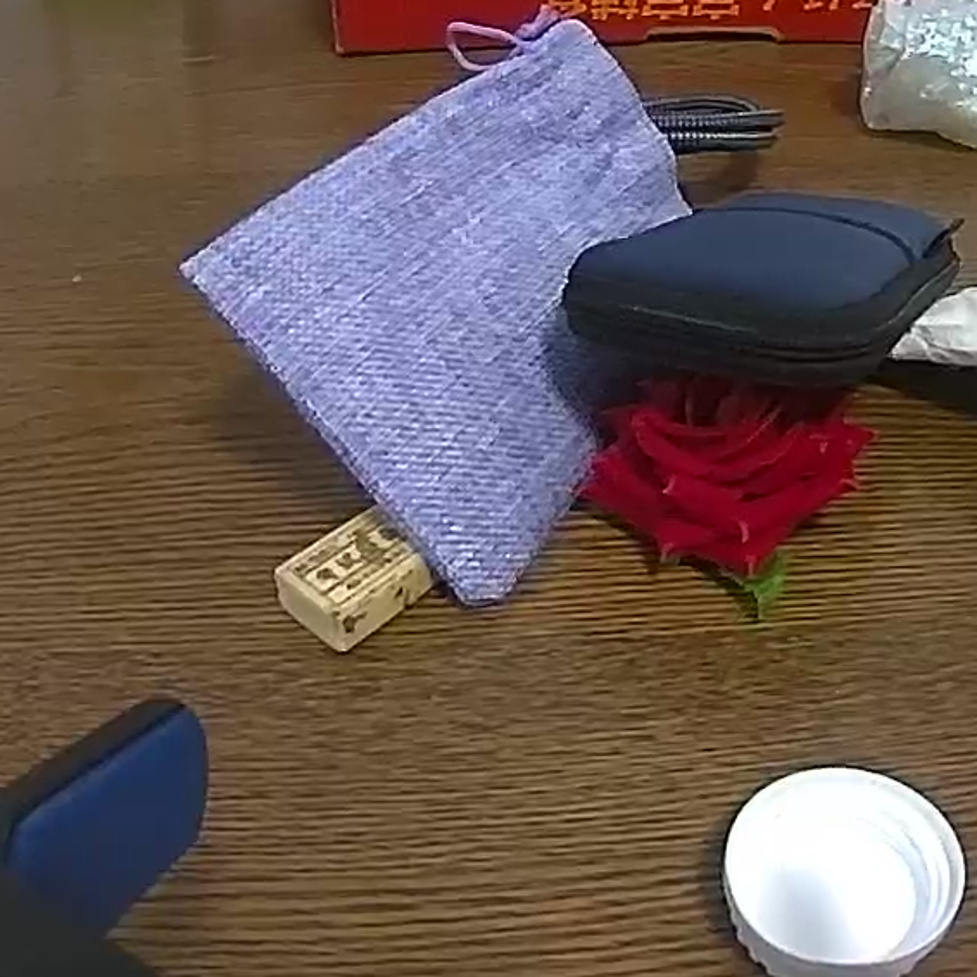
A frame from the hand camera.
Would shifting the white bottle cap seen at x=843, y=882 a little to the left in the picture bring it closer to the small wooden block seen at x=354, y=580 there?
=> yes
In a mirrored, selfie-style preview of this shot, which way from the white bottle cap seen at x=843, y=882 is the purple cloth pouch: left or right?
=> right
Would you be wrong to say the navy zip case seen at x=765, y=287 is in neither the centre nor the left of the picture?
=> no
